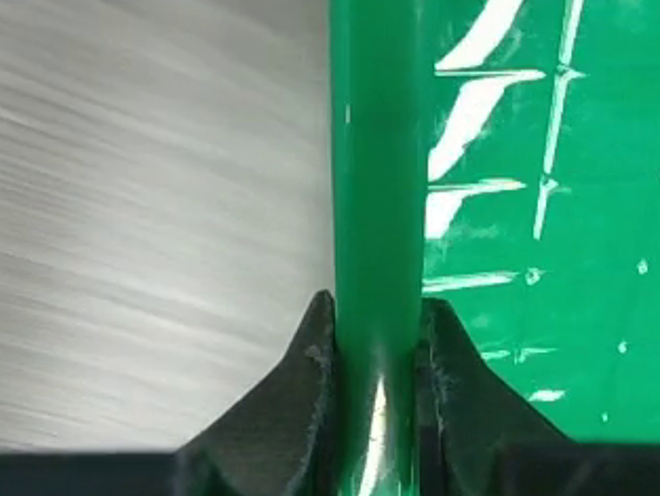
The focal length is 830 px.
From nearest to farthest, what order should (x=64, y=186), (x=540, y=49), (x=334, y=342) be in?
(x=334, y=342) → (x=540, y=49) → (x=64, y=186)

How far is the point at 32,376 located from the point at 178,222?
0.214ft

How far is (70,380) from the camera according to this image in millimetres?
232

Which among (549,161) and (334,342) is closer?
(334,342)

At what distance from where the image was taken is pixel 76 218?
20.1cm

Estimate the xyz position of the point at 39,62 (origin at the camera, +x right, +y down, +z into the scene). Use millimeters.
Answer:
(-61, -39, 178)

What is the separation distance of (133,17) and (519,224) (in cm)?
9.9

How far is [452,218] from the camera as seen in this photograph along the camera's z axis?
0.195 m

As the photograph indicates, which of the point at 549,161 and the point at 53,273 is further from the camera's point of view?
the point at 53,273

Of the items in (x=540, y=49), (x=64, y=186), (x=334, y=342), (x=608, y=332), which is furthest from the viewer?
(x=608, y=332)

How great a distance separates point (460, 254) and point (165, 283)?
0.075m

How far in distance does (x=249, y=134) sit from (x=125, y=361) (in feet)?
0.255

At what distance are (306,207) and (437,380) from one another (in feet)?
0.348

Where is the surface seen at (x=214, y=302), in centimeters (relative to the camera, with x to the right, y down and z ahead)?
(-2.9, 1.4, 21.8)

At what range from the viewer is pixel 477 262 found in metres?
0.203

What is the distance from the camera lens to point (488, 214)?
0.640 ft

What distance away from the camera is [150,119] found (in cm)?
18.7

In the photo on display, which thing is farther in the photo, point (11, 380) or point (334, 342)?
point (11, 380)

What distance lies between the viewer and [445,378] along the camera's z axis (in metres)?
0.101

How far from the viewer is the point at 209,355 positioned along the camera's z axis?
0.228 meters

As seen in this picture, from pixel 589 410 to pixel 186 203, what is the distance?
5.11 inches

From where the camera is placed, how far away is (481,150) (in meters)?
0.184

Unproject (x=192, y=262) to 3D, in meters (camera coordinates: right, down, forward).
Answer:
(-0.034, 0.003, 0.210)
